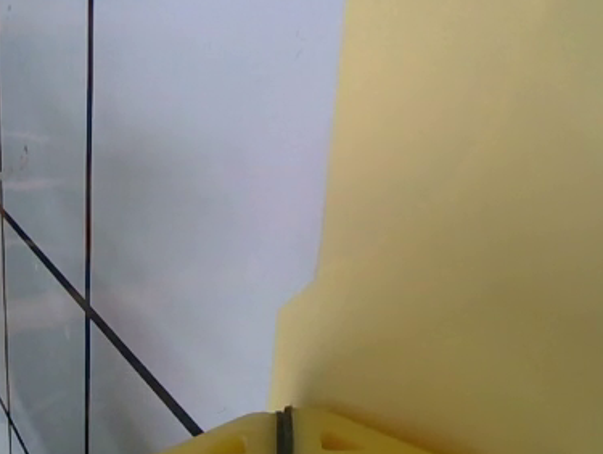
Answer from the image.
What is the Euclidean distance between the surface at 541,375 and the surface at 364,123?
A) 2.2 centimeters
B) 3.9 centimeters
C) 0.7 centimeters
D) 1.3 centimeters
B)
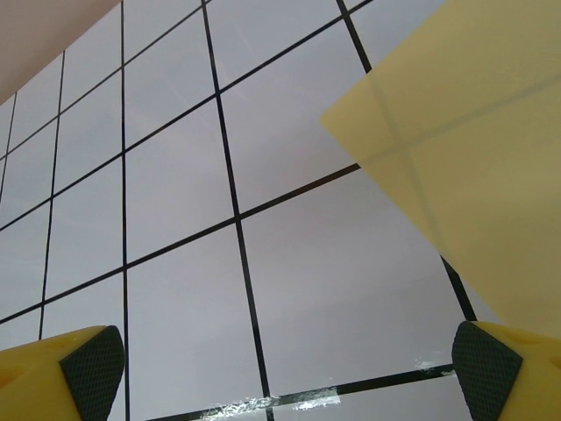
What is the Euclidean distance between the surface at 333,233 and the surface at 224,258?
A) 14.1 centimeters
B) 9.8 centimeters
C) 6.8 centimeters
C)
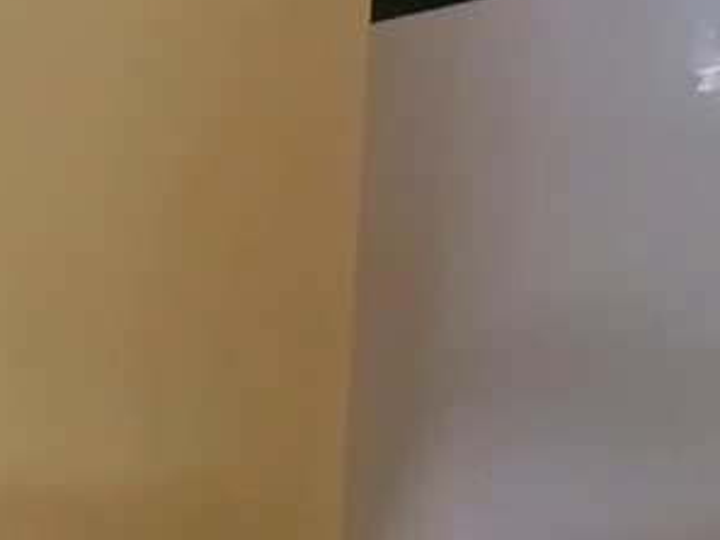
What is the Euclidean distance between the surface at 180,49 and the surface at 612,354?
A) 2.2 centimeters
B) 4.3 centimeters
B)
